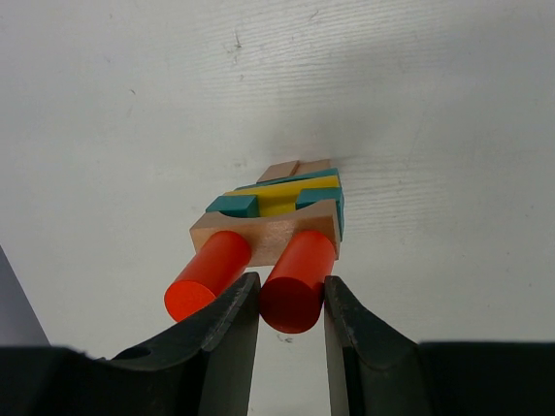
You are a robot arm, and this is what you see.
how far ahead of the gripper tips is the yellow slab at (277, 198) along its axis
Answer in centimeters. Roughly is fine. 9 cm
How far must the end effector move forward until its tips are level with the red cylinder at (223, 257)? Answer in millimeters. 20 mm
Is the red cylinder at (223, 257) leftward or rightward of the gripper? left
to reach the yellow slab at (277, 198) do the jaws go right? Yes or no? no
